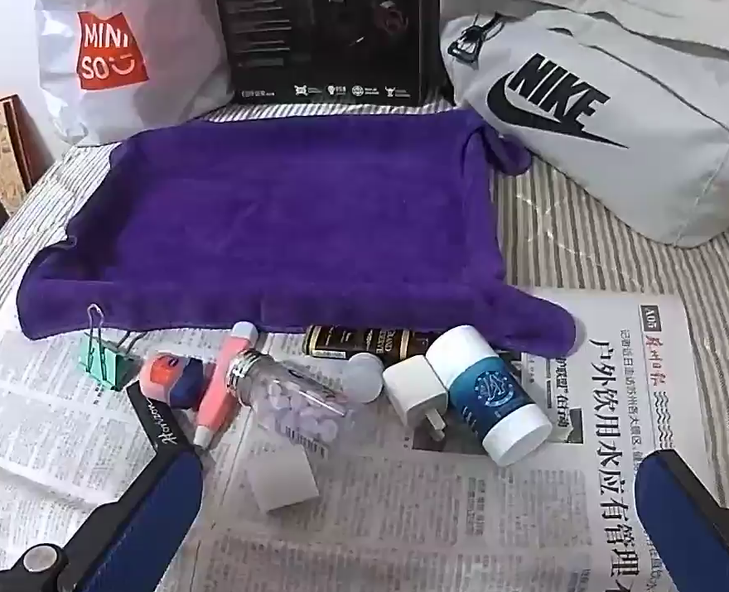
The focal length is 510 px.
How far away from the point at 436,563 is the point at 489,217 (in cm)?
22.3

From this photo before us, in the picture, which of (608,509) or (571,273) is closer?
(608,509)

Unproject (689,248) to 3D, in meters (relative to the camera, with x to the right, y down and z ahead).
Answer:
(0.263, -0.040, 0.352)

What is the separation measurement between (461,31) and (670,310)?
32.5 centimetres

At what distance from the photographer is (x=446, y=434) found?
274 millimetres

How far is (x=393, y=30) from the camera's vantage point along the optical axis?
1.479ft

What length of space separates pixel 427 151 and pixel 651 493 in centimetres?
37.5

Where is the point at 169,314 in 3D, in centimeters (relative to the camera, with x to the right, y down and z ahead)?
(-13.4, 1.2, 33.0)

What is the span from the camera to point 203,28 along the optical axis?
47.0 centimetres

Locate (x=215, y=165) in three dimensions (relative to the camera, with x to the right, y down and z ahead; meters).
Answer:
(-0.143, -0.123, 0.459)

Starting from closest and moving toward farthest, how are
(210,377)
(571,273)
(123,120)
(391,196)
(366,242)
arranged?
(210,377) < (571,273) < (366,242) < (391,196) < (123,120)

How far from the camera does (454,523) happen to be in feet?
0.779

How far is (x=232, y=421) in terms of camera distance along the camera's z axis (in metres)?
0.292

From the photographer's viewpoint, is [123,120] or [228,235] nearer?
[228,235]

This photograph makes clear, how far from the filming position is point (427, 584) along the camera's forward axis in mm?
212

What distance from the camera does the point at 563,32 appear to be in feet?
1.180

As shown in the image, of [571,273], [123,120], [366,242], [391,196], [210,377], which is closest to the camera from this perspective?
[210,377]

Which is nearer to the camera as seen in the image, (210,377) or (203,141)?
(210,377)

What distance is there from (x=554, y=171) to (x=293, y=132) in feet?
0.782

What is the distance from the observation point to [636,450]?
0.814ft

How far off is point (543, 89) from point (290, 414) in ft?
1.032

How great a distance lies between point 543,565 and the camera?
0.207 m

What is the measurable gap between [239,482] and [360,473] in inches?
2.68
